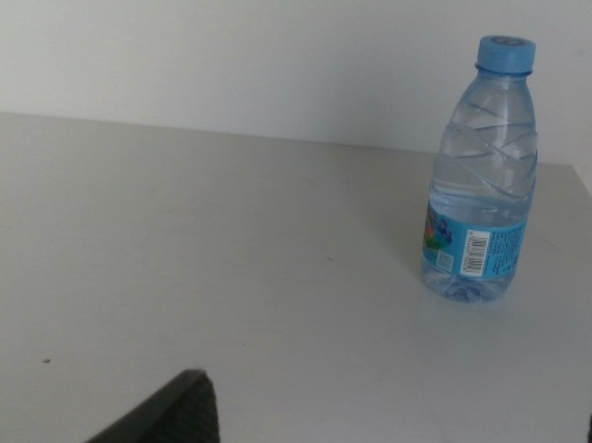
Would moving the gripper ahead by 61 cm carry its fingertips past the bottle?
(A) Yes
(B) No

A

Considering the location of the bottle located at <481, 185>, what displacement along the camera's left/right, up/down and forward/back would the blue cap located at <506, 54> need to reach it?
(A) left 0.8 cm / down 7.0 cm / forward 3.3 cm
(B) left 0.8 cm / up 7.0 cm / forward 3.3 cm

A

